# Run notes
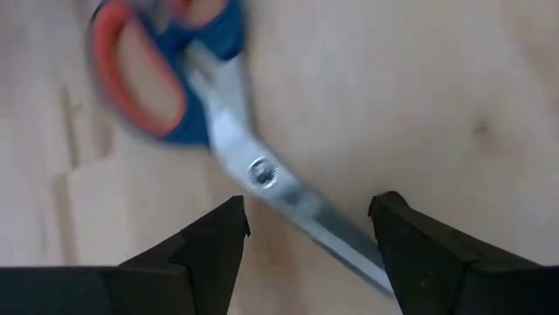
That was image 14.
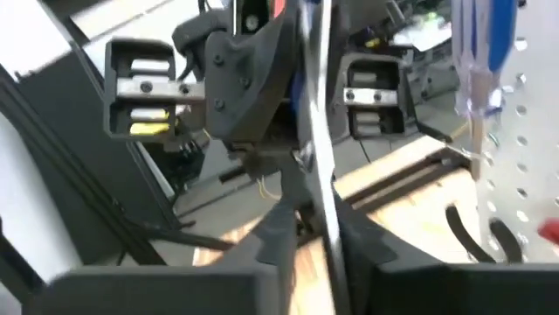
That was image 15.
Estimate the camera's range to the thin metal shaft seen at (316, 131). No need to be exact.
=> 95 millimeters.
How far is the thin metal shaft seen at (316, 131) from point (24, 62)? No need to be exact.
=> 3427 millimeters.
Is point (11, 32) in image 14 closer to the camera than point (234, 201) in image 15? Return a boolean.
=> True
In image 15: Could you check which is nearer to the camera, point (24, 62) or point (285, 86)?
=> Point (285, 86).
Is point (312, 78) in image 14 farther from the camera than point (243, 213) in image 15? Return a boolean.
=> False
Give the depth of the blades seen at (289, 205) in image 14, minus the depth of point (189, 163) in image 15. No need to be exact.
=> -3365 millimeters.
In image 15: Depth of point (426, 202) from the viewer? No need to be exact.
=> 626 millimeters.
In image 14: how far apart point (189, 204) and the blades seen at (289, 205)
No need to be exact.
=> 44 millimeters.
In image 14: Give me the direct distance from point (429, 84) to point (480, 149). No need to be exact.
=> 28 millimeters.
